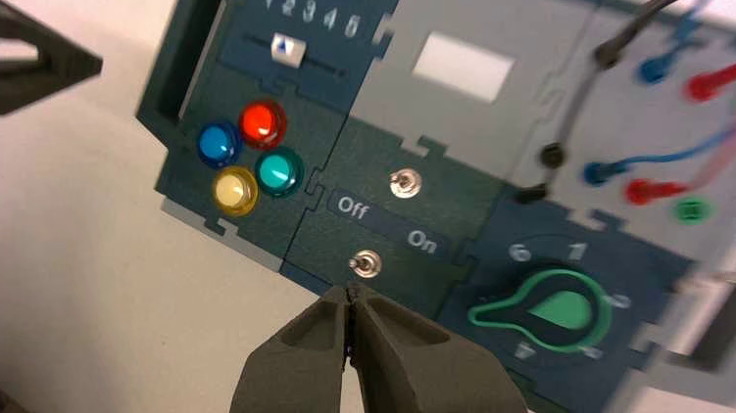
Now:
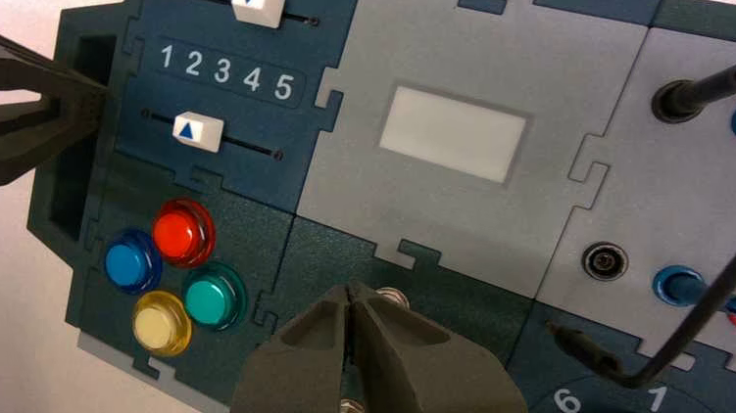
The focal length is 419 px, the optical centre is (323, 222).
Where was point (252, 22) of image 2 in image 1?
out of view
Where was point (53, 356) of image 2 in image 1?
[107, 249]
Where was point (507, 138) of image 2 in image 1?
[498, 72]
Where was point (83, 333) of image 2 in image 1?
[167, 199]
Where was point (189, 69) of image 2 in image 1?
[284, 5]
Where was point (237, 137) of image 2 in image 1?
[314, 58]
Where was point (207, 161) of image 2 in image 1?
[288, 74]
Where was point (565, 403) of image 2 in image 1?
[519, 254]
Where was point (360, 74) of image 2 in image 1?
[407, 20]
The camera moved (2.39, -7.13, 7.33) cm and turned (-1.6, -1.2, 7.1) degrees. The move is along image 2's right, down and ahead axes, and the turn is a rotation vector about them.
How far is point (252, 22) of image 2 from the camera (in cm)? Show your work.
Same point in image 1: out of view, so can't triangulate
Depth ≈ 17.1 cm
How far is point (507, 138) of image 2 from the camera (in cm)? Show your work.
Same point in image 1: (498, 72)
Lens distortion: small
Without the rotation = (498, 72) rotated by (1.6, 1.2, -7.1) degrees = (489, 36)
Disparity in y = 36 - 138 = -102 px
Pixels from centre = 36 - 222 = -186 px
Depth = (focal length * move down - pixels from centre * move ahead) / disparity = (419 * (-7.13) - (-186) * 7.33) / (-102) = (-2987.47 - (-1363.38)) / (-102) = -1624.09 / (-102) = 15.9 cm
